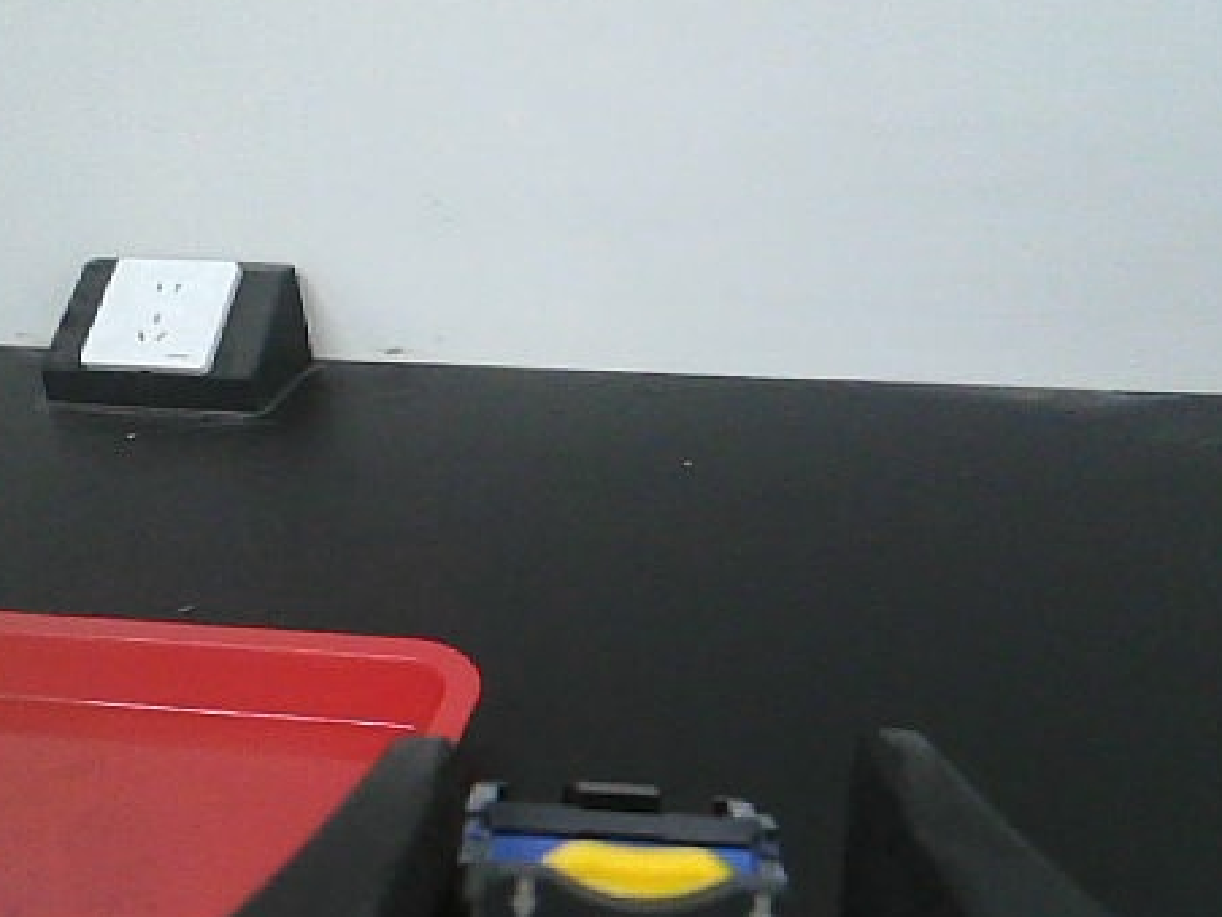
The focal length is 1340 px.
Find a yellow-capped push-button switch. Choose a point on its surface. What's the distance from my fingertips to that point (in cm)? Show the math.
Where the fingertips would meet: at (656, 834), depth ≈ 12.0 cm
Yellow-capped push-button switch: at (620, 869), depth ≈ 9.4 cm
Forward = object depth - fingertip depth = 9.4 - 12.0 = -2.6 cm
Right of the fingertips ≈ -0.3 cm
Down from the fingertips ≈ -0.4 cm
Straight-line distance = √(forward² + right² + down²) = √((-2.6)² + (-0.3)² + (-0.4)²) = 2.6 cm
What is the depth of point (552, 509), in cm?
72.3
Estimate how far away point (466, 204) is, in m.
0.850
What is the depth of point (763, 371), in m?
0.873
